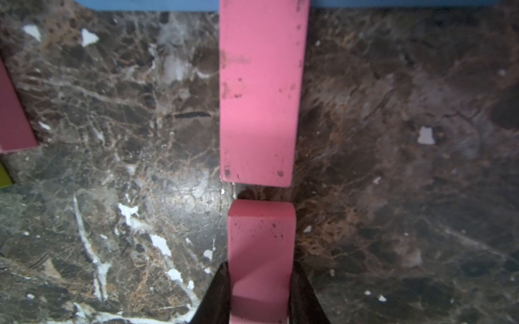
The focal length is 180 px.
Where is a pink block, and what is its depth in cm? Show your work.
Pixel: (262, 26)
Endpoints: (219, 89), (300, 93)
Size in the image = √((300 − 219)² + (93 − 89)²) = 81 px
True size ≈ 2.8 cm
Depth = focal length × true size ÷ size in the image = 180 × 2.8 ÷ 81 = 6.2 cm
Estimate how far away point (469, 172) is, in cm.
7.4
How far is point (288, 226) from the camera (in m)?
0.073
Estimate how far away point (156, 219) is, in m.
0.099
